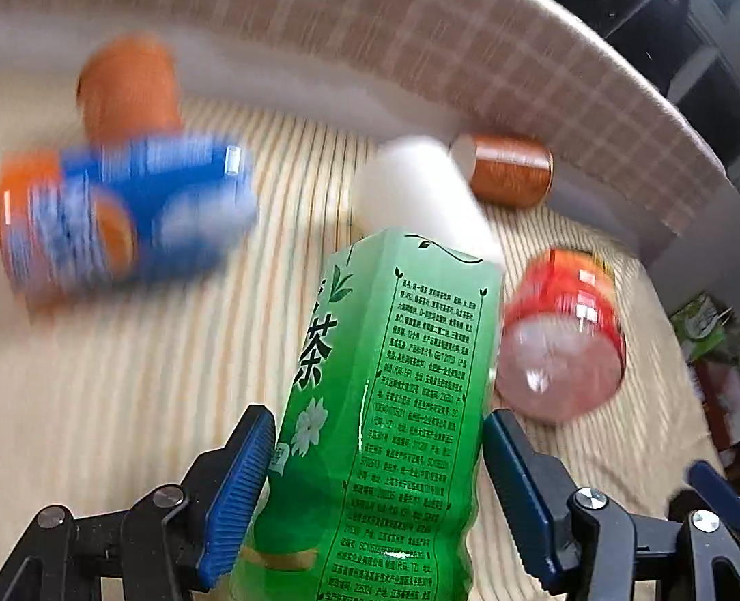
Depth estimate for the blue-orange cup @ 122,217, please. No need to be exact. ~15 centimetres.
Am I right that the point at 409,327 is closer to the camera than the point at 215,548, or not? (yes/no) No.
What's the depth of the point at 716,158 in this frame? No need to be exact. ~40 centimetres.
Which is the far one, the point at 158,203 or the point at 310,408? The point at 158,203.
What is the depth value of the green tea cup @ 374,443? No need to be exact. ~9 centimetres.
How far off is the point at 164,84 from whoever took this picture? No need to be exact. ~20 centimetres.
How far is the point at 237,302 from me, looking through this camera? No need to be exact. ~21 centimetres.
